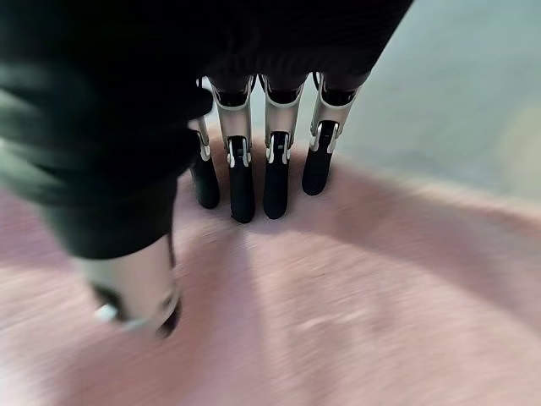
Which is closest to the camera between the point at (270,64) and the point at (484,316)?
The point at (270,64)

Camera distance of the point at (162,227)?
Approximately 3.3 inches

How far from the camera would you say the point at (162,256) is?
Approximately 3.5 inches

